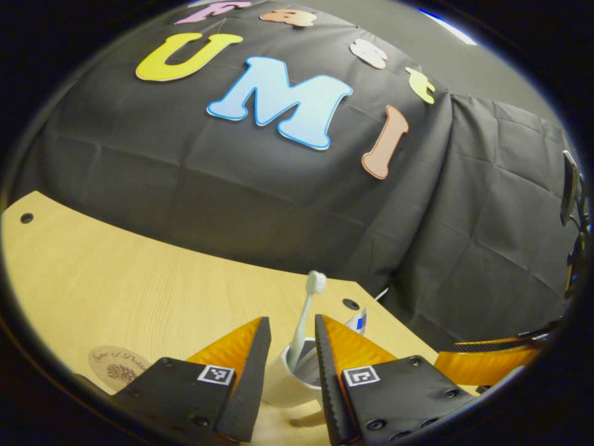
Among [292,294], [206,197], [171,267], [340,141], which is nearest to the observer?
[171,267]

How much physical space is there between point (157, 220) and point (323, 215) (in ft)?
1.763

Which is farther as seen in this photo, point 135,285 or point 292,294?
point 292,294

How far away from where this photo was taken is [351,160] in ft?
2.078

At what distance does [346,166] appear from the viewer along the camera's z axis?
24.98 inches

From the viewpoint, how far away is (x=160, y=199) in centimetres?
46.7

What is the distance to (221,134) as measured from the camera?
0.481m

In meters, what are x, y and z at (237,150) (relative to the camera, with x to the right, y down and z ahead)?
(-0.171, -0.235, 0.510)

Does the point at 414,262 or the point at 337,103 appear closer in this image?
the point at 337,103

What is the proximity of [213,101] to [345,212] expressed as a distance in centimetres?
61.6

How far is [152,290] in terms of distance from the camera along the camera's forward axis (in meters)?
0.245

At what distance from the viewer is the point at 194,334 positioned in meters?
0.213

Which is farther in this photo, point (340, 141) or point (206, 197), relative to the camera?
point (340, 141)

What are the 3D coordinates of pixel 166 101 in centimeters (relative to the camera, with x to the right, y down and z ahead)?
(-39.9, -42.2, 38.2)

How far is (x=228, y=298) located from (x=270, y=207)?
33.8cm

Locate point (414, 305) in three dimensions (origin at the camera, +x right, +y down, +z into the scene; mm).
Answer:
(551, 435, 724)

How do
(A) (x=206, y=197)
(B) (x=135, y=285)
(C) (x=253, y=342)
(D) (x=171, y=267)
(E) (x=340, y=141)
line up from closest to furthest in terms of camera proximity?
(C) (x=253, y=342) → (B) (x=135, y=285) → (D) (x=171, y=267) → (A) (x=206, y=197) → (E) (x=340, y=141)

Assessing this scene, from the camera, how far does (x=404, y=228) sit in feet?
2.698

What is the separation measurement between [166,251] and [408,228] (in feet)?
3.117

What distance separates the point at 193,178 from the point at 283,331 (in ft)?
1.612

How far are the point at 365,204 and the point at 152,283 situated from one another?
2.326ft

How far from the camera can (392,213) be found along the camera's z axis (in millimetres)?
769

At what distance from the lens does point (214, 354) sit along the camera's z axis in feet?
0.236
